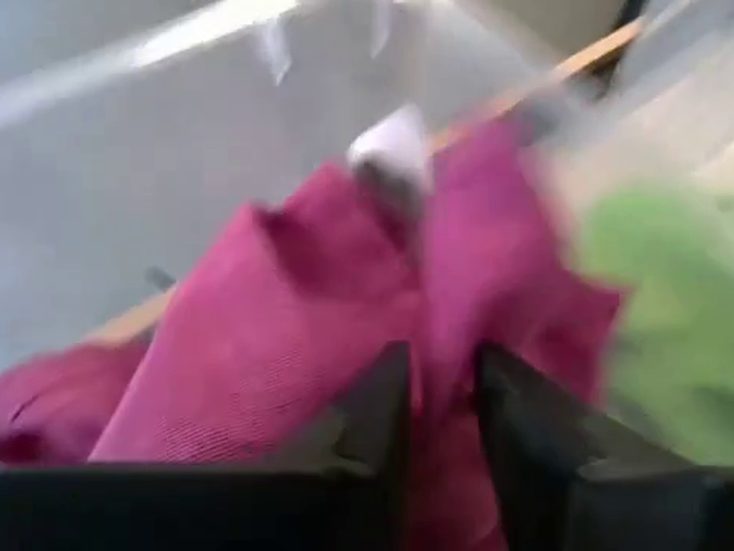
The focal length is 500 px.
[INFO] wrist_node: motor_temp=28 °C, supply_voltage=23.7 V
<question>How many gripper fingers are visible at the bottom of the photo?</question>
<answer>There are two gripper fingers visible.</answer>
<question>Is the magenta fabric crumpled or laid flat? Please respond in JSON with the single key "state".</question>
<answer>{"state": "crumpled"}</answer>
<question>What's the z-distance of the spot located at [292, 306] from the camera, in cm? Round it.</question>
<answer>10</answer>
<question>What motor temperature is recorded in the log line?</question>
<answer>The recorded motor temperature is 28 °C.</answer>
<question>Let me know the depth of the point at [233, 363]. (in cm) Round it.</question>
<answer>10</answer>
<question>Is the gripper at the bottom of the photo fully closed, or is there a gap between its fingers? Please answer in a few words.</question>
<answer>Slightly open, with a gap.</answer>
